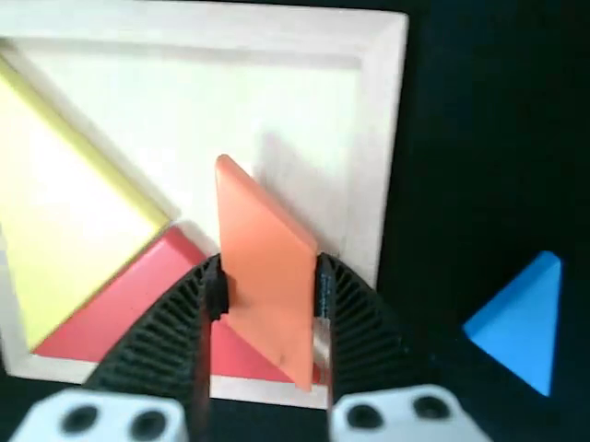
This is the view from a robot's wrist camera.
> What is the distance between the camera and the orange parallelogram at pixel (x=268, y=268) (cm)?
12.3
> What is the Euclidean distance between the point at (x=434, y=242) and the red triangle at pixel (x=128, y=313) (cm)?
10.5
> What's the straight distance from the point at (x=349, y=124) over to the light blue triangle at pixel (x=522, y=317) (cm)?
7.9
